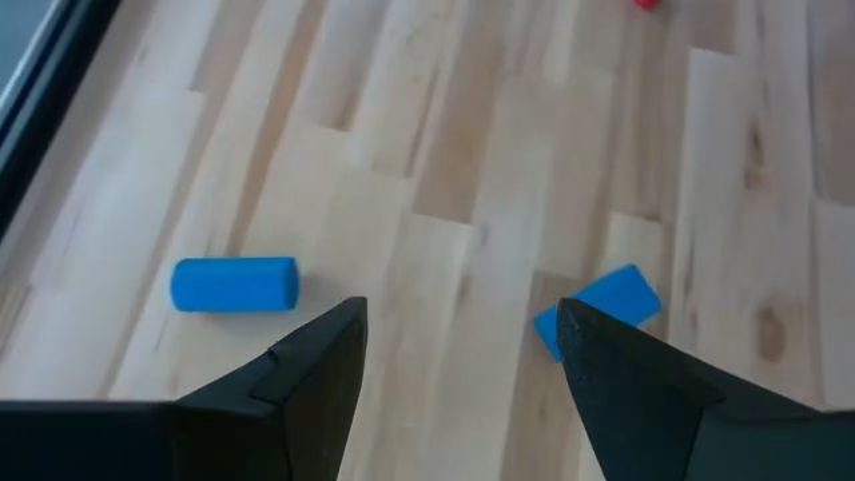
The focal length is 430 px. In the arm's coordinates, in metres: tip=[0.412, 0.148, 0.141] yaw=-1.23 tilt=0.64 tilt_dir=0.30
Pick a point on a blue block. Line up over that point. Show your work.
Blue block: at (621, 294)
Spot straight below the gripper: (443, 350)
Gap right in the image ≈ 0.097 m
Gap up in the image ≈ 0.028 m
Image right, in the arm's axes = (cos(yaw), sin(yaw)) = (cos(-1.23), sin(-1.23)) = (0.334, -0.942)
Image up, in the arm's axes = (-sin(yaw), cos(yaw)) = (0.942, 0.334)
Move = gap right × image right + gap up × image up = 0.097 × (0.334, -0.942) + 0.028 × (0.942, 0.334) = (0.059, -0.082) m
Target = tip + move = (0.412, 0.148) + (0.059, -0.082) = (0.471, 0.066) m
Distance to move = √(0.059² + (-0.082)²) = 0.101 m
Already lined up (within 0.02 m)? 0.101 ≥ 0.02, so no
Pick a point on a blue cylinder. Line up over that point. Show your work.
Blue cylinder: at (221, 285)
Spot straight below the gripper: (443, 350)
Gap right in the image ≈ -0.120 m
Gap up in the image ≈ 0.033 m
Image right, in the arm's axes = (cos(yaw), sin(yaw)) = (cos(-1.23), sin(-1.23)) = (0.334, -0.942)
Image up, in the arm's axes = (-sin(yaw), cos(yaw)) = (0.942, 0.334)
Move = gap right × image right + gap up × image up = -0.120 × (0.334, -0.942) + 0.033 × (0.942, 0.334) = (-0.009, 0.124) m
Target = tip + move = (0.412, 0.148) + (-0.009, 0.124) = (0.403, 0.272) m
Distance to move = √((-0.009)² + 0.124²) = 0.124 m
Already lined up (within 0.02 m)? 0.124 ≥ 0.02, so no
